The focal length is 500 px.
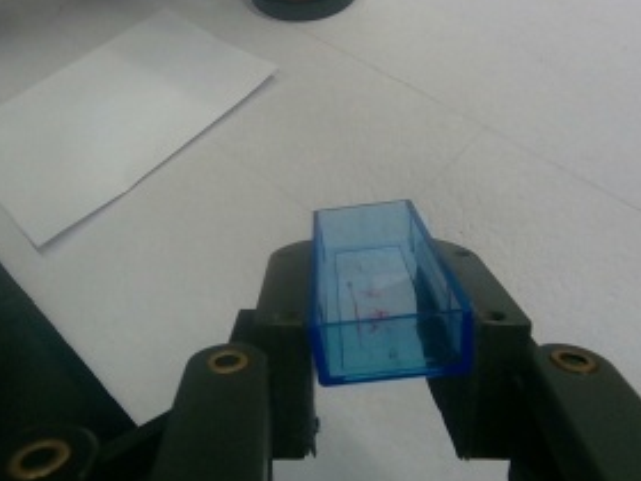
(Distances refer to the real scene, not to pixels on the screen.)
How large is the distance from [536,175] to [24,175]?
0.800 feet

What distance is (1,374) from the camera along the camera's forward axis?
0.644 feet

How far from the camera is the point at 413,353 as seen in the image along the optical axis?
2.96 inches

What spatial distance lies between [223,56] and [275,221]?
120 millimetres

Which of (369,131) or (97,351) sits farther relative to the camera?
(369,131)

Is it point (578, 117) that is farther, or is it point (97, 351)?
point (578, 117)

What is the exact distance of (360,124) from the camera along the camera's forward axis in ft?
0.813

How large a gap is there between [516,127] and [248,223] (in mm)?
136

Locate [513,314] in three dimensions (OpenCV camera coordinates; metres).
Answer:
(0.030, 0.011, 0.076)

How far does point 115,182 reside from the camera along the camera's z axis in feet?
0.781

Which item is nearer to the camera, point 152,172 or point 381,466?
point 381,466

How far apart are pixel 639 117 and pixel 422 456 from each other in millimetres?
192

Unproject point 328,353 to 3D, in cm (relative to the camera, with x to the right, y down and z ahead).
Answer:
(0.1, 1.7, 7.6)

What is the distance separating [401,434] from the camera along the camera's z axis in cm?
16.8

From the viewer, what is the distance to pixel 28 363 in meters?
0.198

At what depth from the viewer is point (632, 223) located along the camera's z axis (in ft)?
0.677

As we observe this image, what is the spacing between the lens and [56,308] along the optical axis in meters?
0.204
